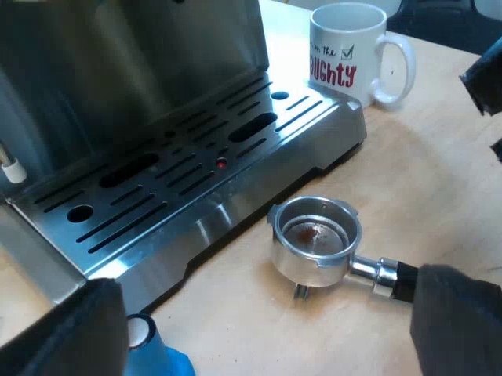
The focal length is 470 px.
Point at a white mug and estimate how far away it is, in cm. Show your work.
Position in the image: (345, 51)
Edges: (310, 56), (414, 56)
Apparent size = 414 - 310 = 104 px
True size: about 10.9 cm
Distance = focal length * true size / apparent size = 470 * 10.9 / 104 = 49.3 cm
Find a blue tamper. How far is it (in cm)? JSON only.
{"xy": [153, 348], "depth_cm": 26.1}
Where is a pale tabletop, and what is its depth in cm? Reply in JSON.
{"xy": [439, 181], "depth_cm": 44.5}
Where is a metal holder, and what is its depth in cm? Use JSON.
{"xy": [314, 235], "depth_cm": 34.1}
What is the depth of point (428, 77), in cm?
59.3
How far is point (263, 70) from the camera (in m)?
0.511
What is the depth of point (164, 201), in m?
0.360
